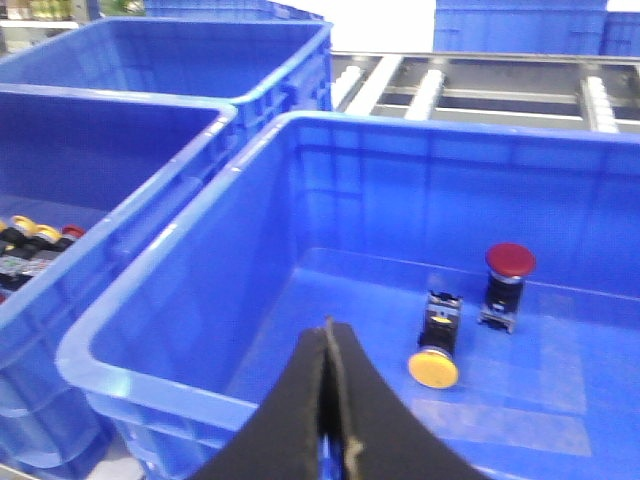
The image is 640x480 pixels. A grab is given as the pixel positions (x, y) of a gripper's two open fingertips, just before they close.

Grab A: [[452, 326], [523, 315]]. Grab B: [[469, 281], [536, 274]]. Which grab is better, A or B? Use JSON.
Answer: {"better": "B", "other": "misses"}

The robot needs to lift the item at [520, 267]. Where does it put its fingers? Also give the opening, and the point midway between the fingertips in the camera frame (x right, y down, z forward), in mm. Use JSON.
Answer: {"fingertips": [[469, 274], [542, 292]], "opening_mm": 60, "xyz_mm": [163, 47, 428]}

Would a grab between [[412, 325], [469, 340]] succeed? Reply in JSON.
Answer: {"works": true}

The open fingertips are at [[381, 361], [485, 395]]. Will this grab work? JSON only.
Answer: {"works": true}

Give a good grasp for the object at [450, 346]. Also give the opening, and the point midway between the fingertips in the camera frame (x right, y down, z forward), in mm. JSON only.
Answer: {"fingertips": [[408, 335], [467, 351]], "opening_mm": 51, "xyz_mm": [104, 100, 428]}

